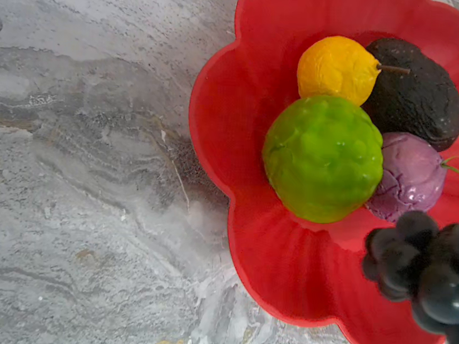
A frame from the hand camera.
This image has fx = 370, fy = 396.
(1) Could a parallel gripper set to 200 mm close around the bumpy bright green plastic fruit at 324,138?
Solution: Yes
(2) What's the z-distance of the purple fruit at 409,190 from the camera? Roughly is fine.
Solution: 242 mm
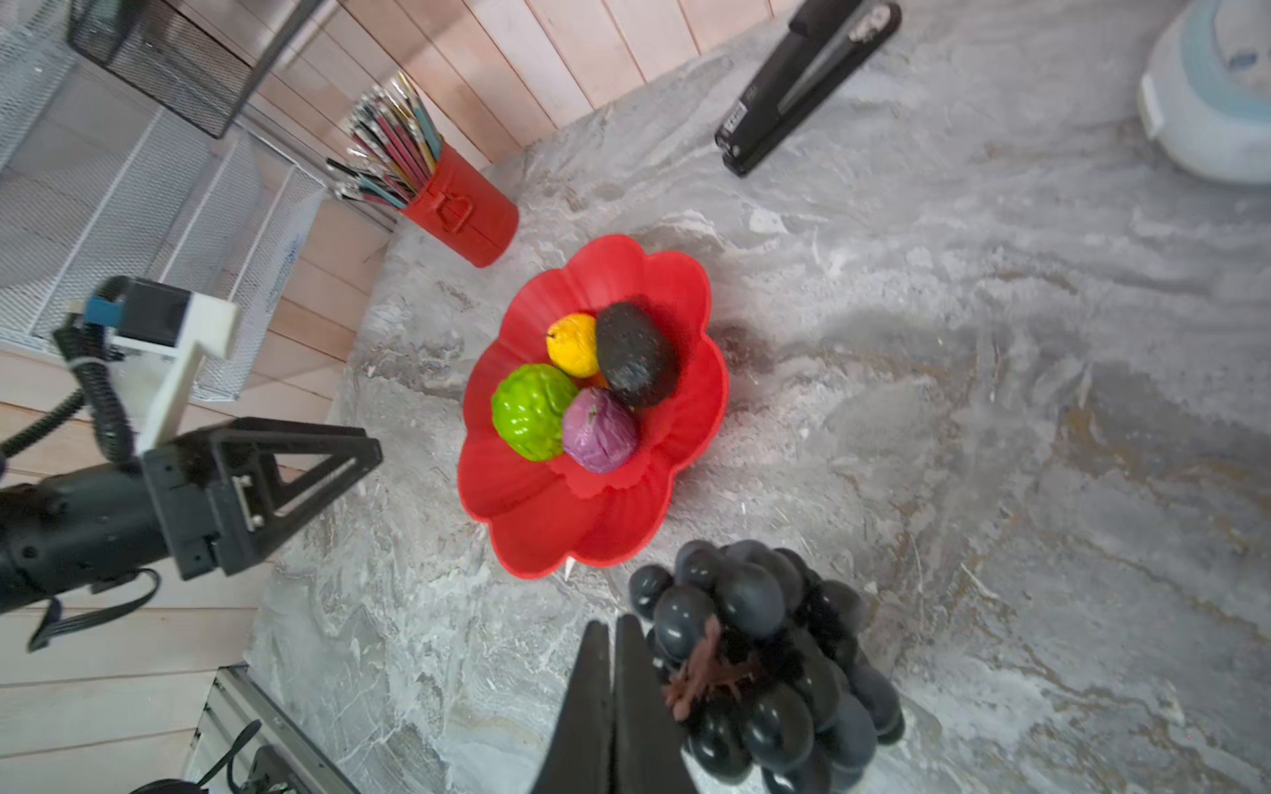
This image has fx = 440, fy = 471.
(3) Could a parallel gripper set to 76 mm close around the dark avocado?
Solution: Yes
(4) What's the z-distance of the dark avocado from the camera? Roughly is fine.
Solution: 309 mm
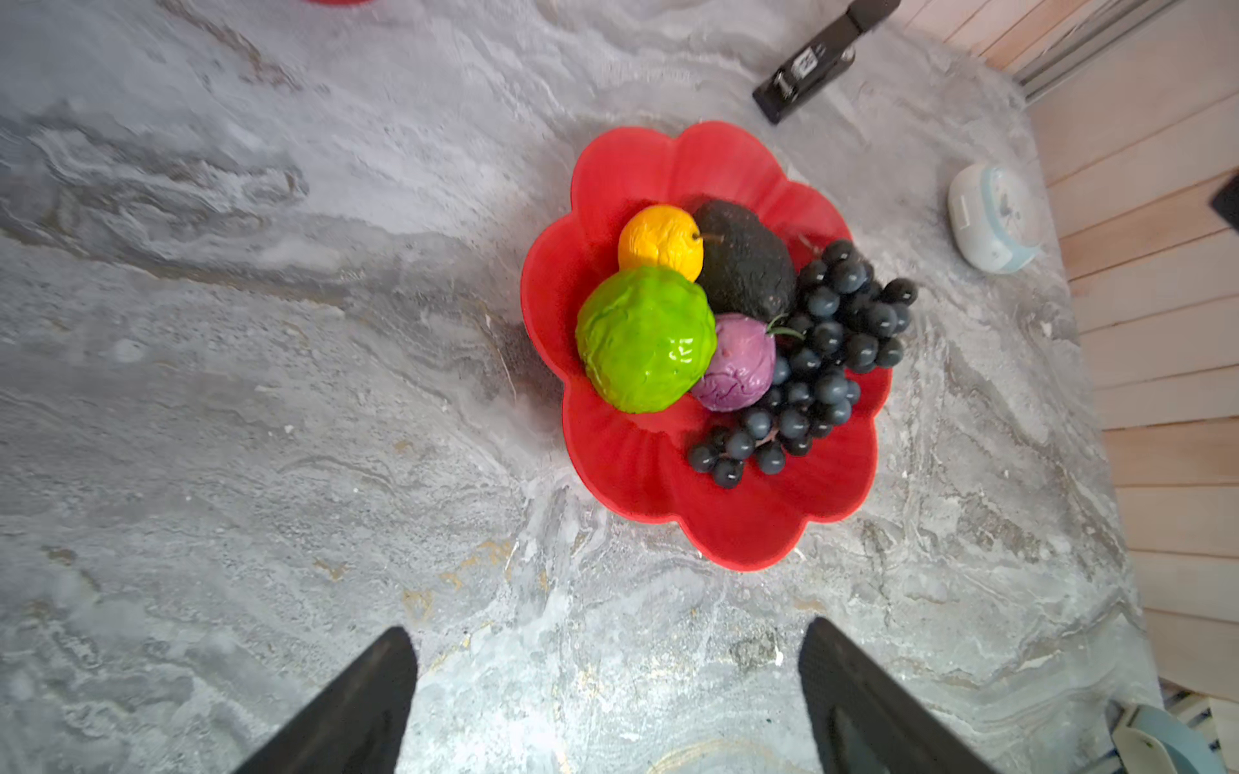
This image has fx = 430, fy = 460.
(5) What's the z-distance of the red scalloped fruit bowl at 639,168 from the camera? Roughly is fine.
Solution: 264 mm
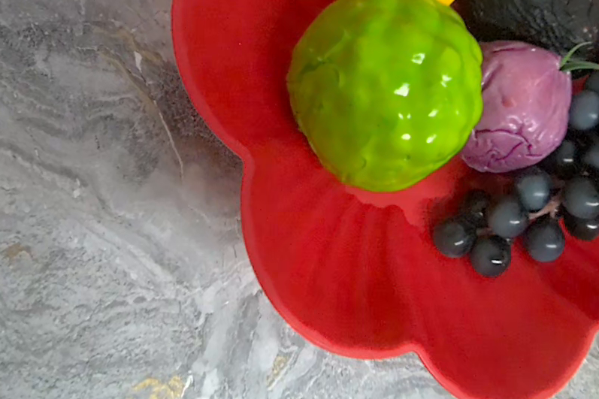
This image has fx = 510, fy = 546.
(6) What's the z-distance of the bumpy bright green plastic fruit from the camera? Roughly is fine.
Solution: 171 mm
